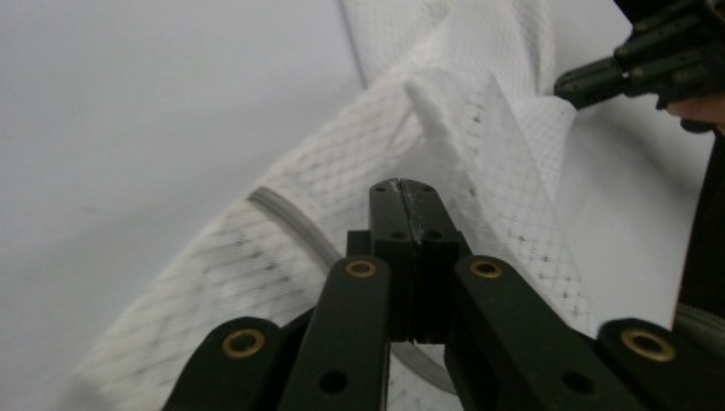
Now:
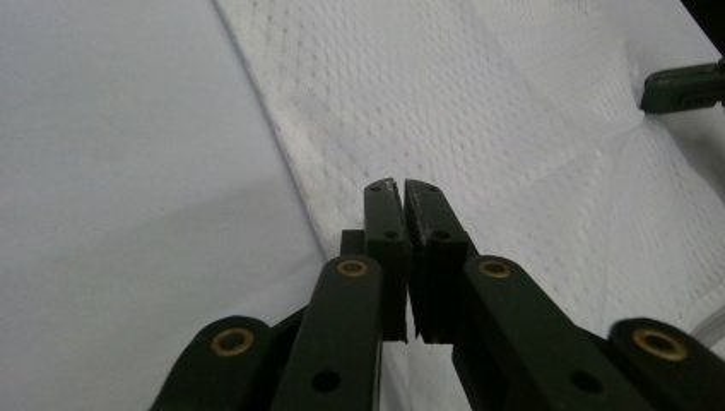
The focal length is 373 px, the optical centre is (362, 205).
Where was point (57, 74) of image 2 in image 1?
out of view
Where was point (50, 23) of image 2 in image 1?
out of view
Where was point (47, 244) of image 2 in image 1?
out of view
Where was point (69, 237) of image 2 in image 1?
out of view
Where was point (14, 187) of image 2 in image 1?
out of view
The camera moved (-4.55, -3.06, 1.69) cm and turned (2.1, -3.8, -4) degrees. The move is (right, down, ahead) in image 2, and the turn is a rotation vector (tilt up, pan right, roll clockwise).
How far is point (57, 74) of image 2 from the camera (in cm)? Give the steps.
In image 1: out of view, so can't triangulate
Depth: about 10.8 cm
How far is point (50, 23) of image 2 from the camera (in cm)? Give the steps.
In image 1: out of view, so can't triangulate
Depth: about 11.2 cm
